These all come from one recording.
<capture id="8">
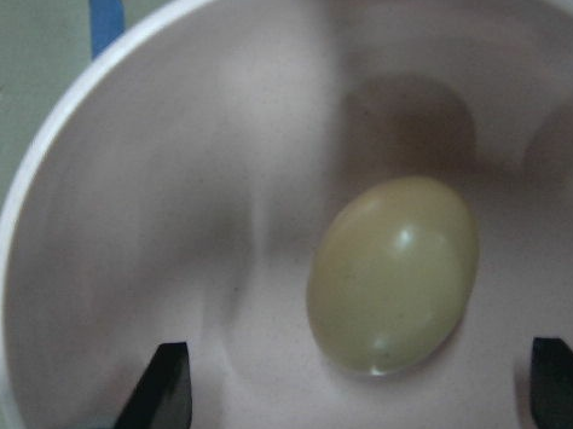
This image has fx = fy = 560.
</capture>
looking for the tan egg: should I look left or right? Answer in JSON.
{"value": "right"}
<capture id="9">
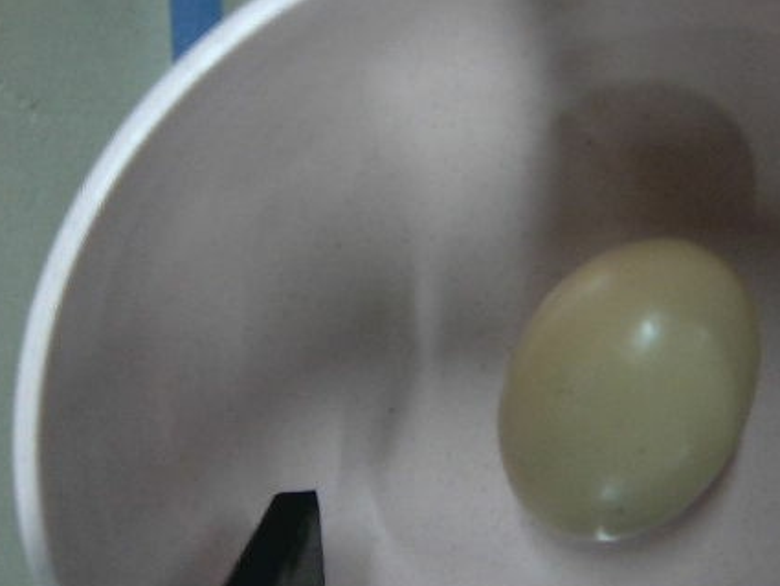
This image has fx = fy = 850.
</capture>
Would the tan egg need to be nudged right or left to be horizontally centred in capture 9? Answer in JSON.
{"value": "left"}
